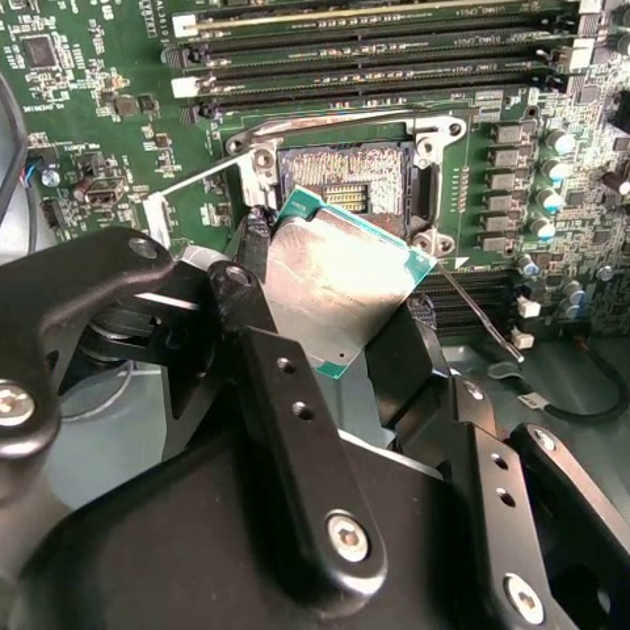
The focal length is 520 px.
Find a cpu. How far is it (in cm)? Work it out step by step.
Position in the image: (335, 281)
Edge pixels: (268, 257), (387, 319)
Size in the image = √((387 - 268)² + (319 - 257)²) = 134 px
Physical size ≈ 4.0 cm
Depth = focal length × physical size / size in the image = 520 × 4.0 / 134 = 15.5 cm
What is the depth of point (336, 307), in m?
0.148
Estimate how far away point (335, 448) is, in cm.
7.7
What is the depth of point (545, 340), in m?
0.285
